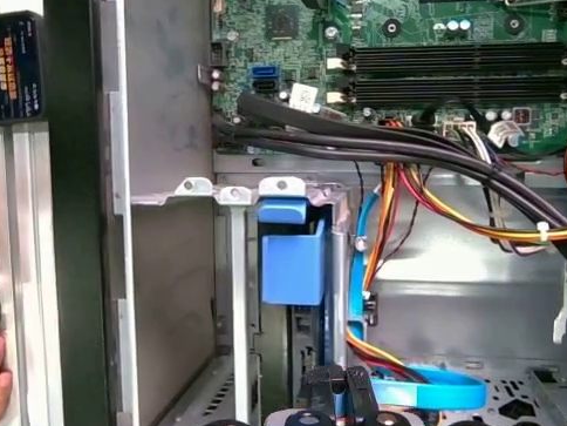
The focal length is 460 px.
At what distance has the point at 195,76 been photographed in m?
0.29

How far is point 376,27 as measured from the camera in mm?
291

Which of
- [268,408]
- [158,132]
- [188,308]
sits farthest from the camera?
[188,308]

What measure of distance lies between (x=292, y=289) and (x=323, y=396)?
0.05 metres

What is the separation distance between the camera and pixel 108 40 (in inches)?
6.56

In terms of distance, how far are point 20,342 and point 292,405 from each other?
301mm

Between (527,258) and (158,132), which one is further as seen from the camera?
(527,258)

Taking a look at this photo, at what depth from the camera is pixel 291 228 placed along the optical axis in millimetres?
175

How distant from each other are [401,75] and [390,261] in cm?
12.5

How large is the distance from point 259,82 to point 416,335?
20.4 cm

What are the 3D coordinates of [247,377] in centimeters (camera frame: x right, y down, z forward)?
(-1.4, 6.5, 18.6)

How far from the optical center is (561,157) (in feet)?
0.91

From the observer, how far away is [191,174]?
296mm

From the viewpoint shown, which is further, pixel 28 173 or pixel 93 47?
pixel 28 173

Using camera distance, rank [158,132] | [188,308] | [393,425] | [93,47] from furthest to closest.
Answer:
1. [188,308]
2. [158,132]
3. [93,47]
4. [393,425]

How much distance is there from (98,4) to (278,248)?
4.24 inches

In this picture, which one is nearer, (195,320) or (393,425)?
(393,425)

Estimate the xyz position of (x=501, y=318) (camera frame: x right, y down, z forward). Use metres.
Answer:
(0.150, 0.072, 0.310)

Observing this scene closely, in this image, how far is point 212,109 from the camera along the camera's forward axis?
0.32m

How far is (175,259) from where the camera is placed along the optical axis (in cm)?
27.2

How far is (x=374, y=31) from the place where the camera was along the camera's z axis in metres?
0.29

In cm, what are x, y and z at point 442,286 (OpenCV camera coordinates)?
(11.0, 5.1, 31.7)

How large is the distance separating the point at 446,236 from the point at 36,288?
32.0 cm
